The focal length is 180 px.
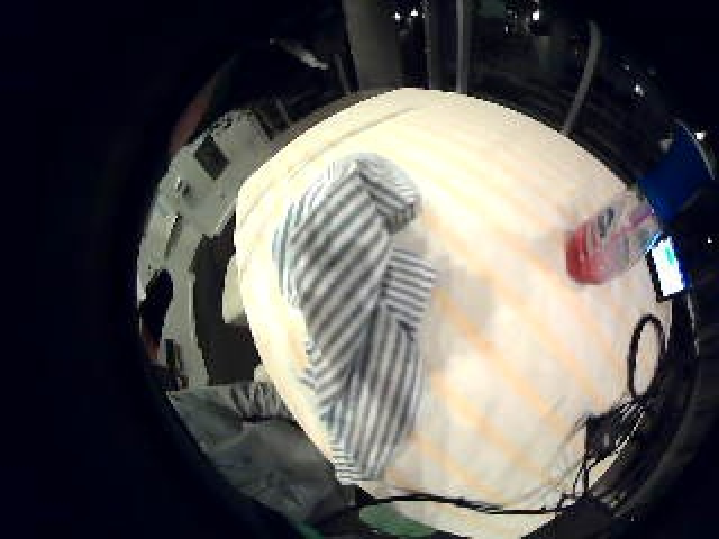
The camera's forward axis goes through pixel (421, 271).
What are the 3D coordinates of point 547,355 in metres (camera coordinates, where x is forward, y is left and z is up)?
(0.168, -0.147, -0.099)

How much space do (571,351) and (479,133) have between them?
1.462 feet

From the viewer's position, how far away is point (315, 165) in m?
0.331

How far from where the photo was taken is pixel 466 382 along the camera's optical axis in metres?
0.169

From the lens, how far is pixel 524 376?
0.536 feet

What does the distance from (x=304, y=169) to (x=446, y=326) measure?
0.448 meters

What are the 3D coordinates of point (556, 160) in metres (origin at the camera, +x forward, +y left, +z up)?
(0.286, -0.299, 0.247)

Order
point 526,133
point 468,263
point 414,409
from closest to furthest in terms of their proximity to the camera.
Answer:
point 414,409
point 468,263
point 526,133

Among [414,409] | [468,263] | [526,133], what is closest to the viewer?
[414,409]

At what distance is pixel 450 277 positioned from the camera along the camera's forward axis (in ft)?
0.699

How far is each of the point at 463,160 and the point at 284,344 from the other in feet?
1.344

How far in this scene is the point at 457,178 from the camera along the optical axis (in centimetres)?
26.9

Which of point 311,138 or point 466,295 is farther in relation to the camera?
point 311,138

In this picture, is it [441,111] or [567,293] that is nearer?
[567,293]

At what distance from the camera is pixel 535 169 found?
10.68 inches

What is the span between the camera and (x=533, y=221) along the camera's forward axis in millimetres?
230

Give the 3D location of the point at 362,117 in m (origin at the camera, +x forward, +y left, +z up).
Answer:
(0.419, 0.181, 0.477)

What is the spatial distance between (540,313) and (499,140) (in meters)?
0.361

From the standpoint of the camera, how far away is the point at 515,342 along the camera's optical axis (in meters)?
0.179

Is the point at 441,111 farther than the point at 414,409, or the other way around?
the point at 441,111

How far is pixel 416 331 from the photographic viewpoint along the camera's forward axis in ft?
0.627

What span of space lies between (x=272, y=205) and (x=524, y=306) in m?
0.497

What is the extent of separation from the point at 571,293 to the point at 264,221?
0.560m
